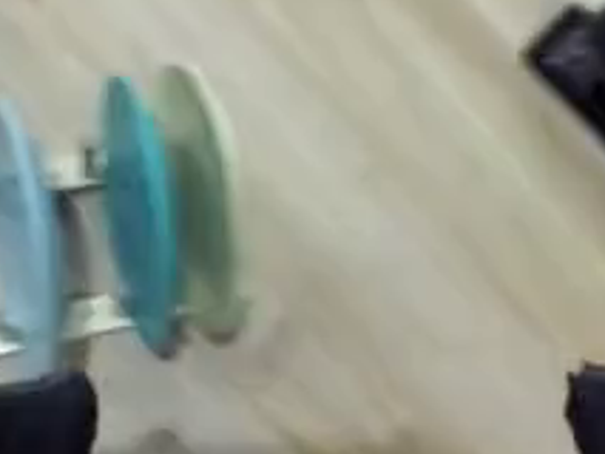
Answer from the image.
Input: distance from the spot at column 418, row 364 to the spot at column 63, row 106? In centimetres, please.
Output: about 21.3 centimetres
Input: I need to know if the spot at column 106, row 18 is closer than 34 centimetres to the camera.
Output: no
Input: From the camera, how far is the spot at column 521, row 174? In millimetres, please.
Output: about 543 millimetres
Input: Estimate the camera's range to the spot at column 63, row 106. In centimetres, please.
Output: about 50.4 centimetres
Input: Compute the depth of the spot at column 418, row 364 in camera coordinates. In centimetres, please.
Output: about 51.3 centimetres
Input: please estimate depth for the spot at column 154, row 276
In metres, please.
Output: about 0.395 metres
